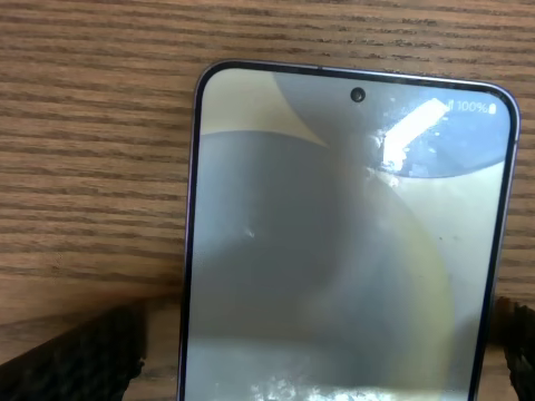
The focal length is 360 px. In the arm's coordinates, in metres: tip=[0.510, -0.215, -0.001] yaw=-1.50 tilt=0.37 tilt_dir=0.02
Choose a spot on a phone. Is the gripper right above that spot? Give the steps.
Phone: pixel (323, 357)
Where the gripper would land: (309, 329)
Error right in the picture ≈ 0.004 m
Error up in the picture ≈ -0.005 m
Picture right, in the arm's axes = (cos(yaw), sin(yaw)) = (cos(-1.50), sin(-1.50)) = (0.071, -0.997)
Picture up, in the arm's axes = (-sin(yaw), cos(yaw)) = (0.997, 0.071)
Move = error right × picture right + error up × picture up = 0.004 × (0.071, -0.997) + (-0.005) × (0.997, 0.071) = (-0.005, -0.004) m
New position = tip + move = (0.510, -0.215) + (-0.005, -0.004) = (0.505, -0.219) m
Length of the move = √((-0.005)² + (-0.004)²) = 0.006 m
Lined up (within 0.02 m)? 0.006 < 0.02, so yes
